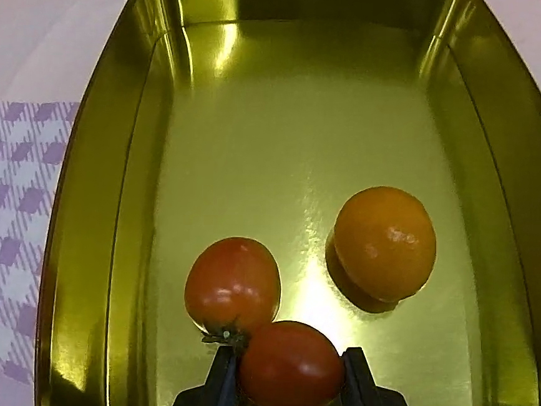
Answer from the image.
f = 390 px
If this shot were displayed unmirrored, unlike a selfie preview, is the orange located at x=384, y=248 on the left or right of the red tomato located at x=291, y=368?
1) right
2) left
1

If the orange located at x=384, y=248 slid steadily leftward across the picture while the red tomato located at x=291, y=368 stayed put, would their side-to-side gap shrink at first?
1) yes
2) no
1

